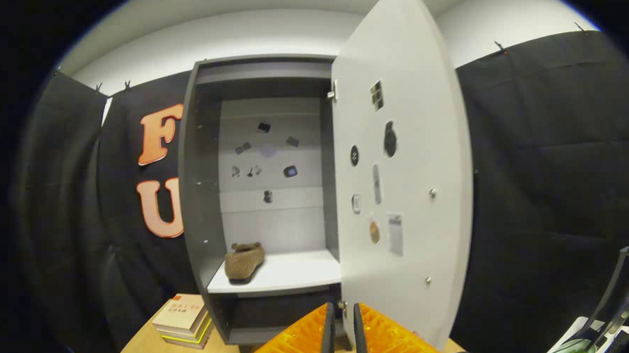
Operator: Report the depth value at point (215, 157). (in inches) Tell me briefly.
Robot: 27.0 inches or so.
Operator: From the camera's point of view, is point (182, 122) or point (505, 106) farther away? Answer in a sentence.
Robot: Point (505, 106) is deeper.
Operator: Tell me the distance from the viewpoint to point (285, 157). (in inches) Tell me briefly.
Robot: 30.2 inches.
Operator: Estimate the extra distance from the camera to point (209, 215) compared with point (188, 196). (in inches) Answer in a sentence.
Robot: That's about 5.1 inches.
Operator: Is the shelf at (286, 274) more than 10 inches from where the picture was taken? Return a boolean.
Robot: True
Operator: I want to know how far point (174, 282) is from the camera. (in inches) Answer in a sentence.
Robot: The camera is 34.0 inches from point (174, 282).
